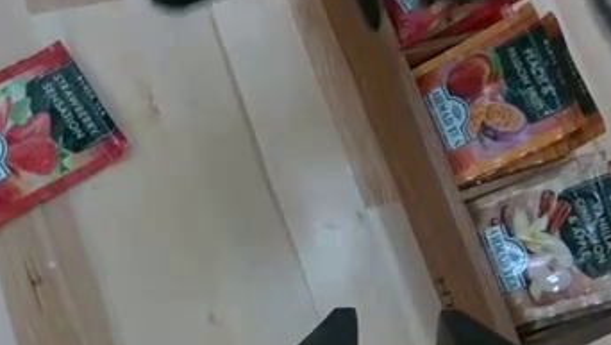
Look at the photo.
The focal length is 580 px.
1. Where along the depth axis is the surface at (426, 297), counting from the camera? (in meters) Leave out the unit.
0.300
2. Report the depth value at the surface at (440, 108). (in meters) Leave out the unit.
0.290
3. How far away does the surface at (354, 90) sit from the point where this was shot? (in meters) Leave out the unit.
0.330
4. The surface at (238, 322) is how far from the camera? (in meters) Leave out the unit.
0.278
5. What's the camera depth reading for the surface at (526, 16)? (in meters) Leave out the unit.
0.280
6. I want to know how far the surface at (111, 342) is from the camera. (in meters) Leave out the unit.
0.265
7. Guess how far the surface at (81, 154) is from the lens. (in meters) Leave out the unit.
0.286
